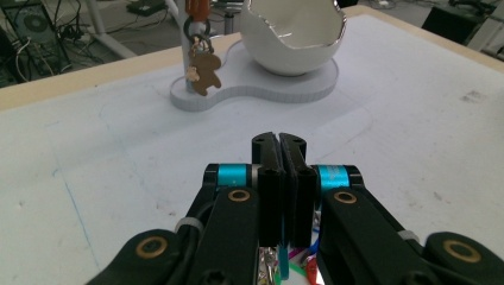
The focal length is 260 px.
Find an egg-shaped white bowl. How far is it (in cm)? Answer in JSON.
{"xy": [291, 29], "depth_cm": 38.8}
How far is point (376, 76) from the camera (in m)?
0.41
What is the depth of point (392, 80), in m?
0.41
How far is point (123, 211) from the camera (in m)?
0.21
